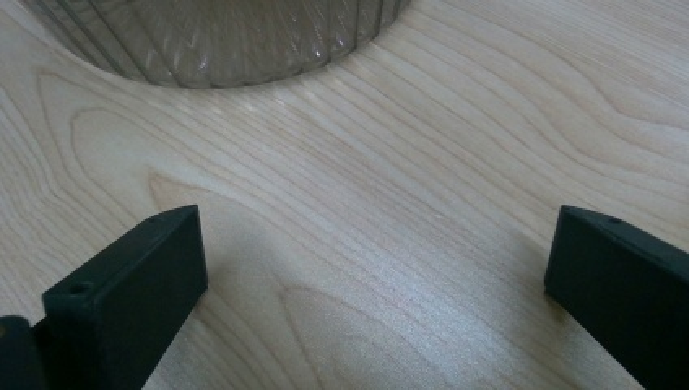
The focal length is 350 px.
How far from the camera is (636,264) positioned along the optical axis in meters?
0.062

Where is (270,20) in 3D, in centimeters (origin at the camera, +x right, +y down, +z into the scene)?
(-2.1, -5.1, 10.3)

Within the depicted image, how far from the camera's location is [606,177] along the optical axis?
110 millimetres

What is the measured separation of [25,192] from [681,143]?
8.34 inches

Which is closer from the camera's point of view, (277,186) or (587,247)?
(587,247)

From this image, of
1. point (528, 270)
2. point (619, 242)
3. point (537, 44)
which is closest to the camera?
point (619, 242)

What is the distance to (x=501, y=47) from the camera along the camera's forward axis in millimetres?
136

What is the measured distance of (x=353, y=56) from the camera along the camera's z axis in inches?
5.27

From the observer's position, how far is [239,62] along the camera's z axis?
11.3 centimetres

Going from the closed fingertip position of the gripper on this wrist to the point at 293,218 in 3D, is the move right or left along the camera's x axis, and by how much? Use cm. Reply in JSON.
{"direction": "left", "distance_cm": 2.4}

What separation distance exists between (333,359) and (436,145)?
0.072 meters

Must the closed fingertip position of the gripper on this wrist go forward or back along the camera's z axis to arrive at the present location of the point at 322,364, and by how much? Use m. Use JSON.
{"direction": "back", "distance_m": 0.025}

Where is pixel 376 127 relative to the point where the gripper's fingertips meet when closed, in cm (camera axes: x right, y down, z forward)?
(0.2, -2.9, 0.7)

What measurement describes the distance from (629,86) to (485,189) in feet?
0.239

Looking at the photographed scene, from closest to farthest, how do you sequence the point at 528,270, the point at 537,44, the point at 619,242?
1. the point at 619,242
2. the point at 528,270
3. the point at 537,44

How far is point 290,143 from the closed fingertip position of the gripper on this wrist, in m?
0.036

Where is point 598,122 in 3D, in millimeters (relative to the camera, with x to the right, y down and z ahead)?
(87, -25, 119)

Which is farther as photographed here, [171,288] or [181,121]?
[181,121]

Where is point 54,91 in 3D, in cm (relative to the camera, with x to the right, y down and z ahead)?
(-10.5, -3.7, 12.7)

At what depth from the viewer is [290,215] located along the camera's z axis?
0.345 feet

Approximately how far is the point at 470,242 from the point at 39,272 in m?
0.122

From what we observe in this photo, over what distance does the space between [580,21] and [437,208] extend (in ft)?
0.352

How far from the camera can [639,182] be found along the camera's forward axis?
109mm

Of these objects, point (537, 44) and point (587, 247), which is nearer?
point (587, 247)

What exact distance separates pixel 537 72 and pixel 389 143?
6.5cm

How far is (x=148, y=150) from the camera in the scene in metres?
0.116

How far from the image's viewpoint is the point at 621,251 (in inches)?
2.53
